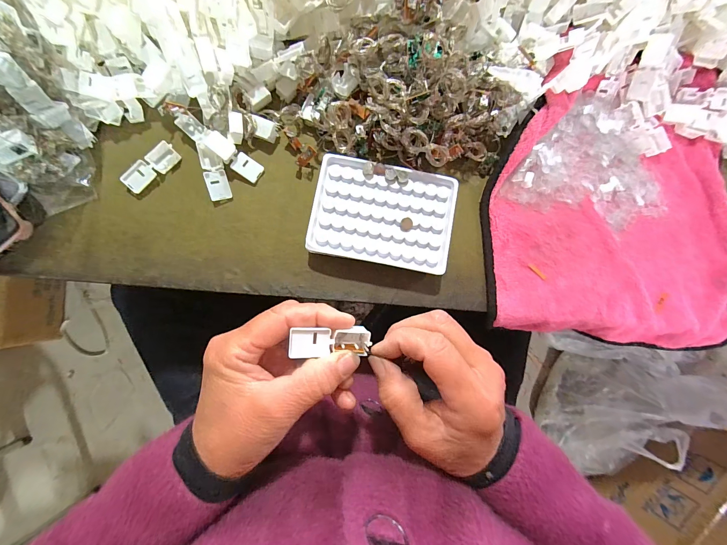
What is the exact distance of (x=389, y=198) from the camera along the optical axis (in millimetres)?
289

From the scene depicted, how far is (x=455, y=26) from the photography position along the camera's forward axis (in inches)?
11.63

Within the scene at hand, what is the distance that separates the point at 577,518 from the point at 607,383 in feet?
2.995

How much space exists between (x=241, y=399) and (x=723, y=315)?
1.489 feet

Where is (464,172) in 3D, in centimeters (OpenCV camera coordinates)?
(10.5, -10.4, 31.6)

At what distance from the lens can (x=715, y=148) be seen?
0.316 m

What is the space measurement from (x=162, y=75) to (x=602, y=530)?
50.6 cm

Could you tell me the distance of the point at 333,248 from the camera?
0.283 m

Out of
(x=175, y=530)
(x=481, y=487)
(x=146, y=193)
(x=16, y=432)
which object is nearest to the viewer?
(x=175, y=530)

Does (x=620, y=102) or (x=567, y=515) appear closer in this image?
(x=567, y=515)

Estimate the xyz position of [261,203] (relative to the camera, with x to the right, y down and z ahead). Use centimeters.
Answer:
(-10.1, -6.9, 30.2)

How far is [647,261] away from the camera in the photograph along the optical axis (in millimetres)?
315

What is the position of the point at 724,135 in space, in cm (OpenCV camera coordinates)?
(36.6, -13.9, 31.0)

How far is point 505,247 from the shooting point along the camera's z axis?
0.307 metres

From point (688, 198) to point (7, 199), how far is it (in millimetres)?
655

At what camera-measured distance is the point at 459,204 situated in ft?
1.037

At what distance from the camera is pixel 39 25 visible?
0.786 ft

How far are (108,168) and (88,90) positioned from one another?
0.216 feet

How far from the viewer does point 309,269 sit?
0.297 metres

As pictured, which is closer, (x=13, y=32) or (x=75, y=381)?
(x=13, y=32)

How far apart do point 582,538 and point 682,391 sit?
968mm

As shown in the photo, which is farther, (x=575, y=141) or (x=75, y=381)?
(x=75, y=381)

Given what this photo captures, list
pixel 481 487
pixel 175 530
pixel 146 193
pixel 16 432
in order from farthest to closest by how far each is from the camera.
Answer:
pixel 16 432 > pixel 146 193 > pixel 481 487 > pixel 175 530
